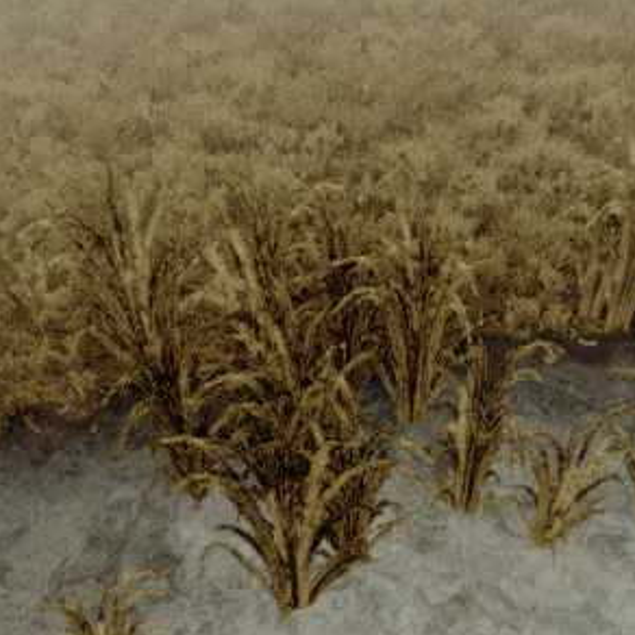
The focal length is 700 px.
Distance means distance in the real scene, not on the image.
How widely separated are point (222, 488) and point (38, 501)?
2246 millimetres

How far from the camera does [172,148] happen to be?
776cm

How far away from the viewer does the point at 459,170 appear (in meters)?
7.24

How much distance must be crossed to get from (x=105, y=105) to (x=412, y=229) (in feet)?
13.4

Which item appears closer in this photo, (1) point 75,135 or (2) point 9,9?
(1) point 75,135

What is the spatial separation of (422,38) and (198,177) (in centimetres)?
474

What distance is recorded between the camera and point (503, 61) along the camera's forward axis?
10001 mm

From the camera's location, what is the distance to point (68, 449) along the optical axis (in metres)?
5.10

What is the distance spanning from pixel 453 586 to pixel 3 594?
277cm

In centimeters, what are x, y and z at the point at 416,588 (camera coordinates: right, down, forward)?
(60, 164, 424)

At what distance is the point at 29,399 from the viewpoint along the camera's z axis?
17.7ft

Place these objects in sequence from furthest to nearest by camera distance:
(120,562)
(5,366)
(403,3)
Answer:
(403,3) → (5,366) → (120,562)

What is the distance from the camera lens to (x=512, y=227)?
6.09m

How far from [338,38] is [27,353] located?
696 cm

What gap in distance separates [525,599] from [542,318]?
94.4 inches

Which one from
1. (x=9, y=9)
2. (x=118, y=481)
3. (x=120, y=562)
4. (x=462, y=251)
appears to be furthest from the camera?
(x=9, y=9)

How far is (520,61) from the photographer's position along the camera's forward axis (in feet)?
30.6

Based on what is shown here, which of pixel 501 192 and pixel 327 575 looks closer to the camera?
pixel 327 575

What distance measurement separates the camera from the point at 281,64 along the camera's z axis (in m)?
9.94

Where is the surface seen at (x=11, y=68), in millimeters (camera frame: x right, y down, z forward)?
(-4377, -3564, 9872)

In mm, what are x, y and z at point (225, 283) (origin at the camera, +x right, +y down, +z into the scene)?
(-565, -206, 4230)

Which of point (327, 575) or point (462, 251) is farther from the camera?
point (462, 251)

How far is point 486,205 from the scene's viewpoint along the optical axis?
22.4ft
